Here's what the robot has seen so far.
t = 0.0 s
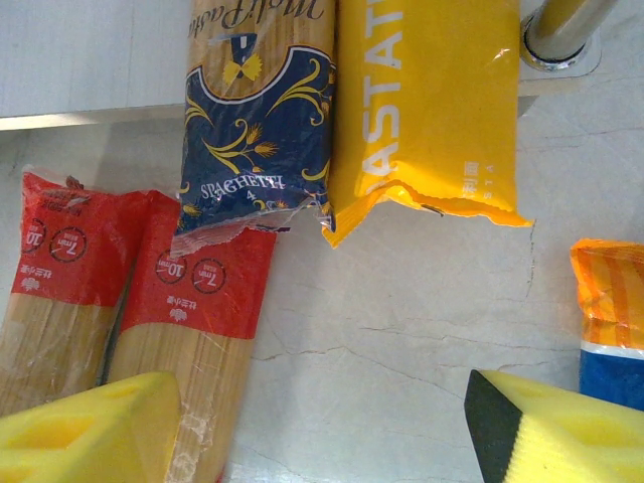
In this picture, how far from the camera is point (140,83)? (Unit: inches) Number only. 8.3
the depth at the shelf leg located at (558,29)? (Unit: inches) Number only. 6.3
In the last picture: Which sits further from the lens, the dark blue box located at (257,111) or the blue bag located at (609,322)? blue bag
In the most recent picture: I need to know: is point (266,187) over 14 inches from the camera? nope
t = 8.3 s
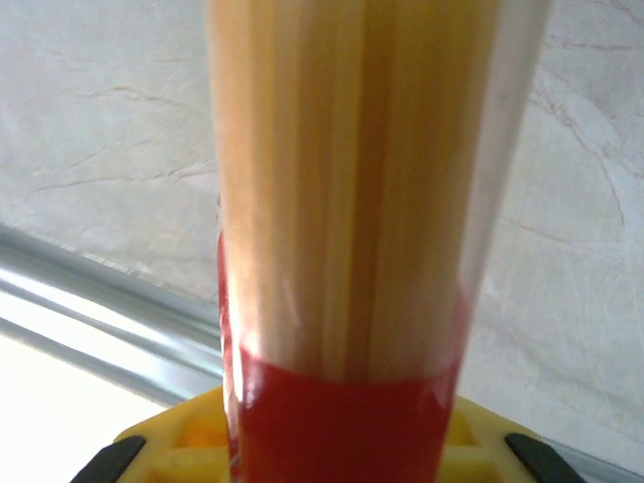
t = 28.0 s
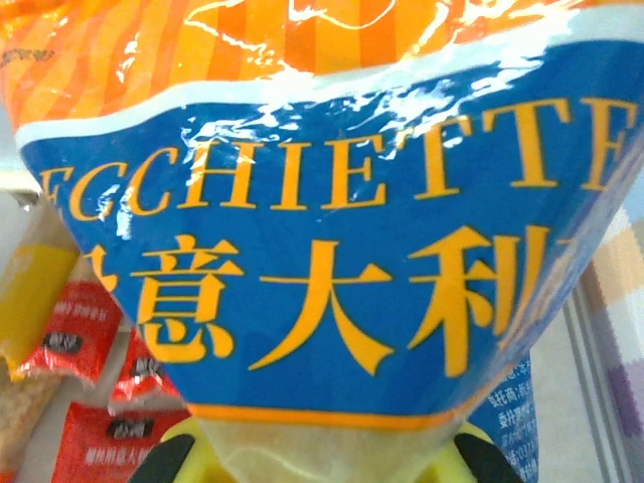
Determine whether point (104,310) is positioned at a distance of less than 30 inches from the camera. yep
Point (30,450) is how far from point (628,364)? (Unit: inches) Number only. 30.3
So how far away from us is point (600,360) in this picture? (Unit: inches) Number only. 21.4
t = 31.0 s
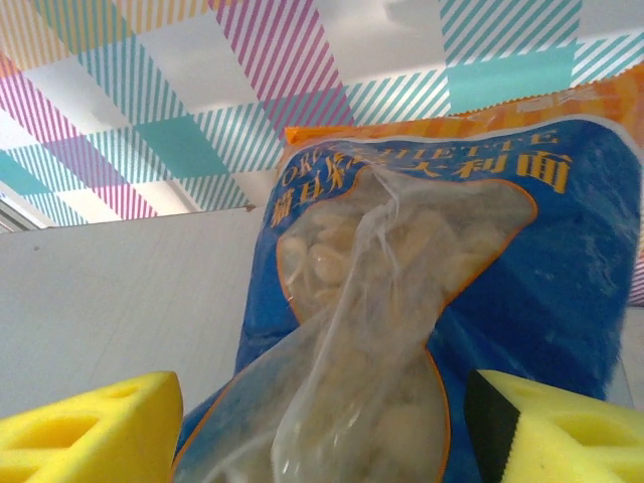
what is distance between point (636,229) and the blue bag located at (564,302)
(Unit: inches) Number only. 1.6
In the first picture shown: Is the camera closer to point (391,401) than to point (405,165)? nope
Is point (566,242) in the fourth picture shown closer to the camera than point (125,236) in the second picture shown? yep
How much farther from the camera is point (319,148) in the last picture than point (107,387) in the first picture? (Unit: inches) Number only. 3.7
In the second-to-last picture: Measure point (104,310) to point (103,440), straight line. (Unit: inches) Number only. 5.5
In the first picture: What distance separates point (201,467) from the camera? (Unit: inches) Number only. 8.9
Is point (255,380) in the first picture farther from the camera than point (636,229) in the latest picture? yep
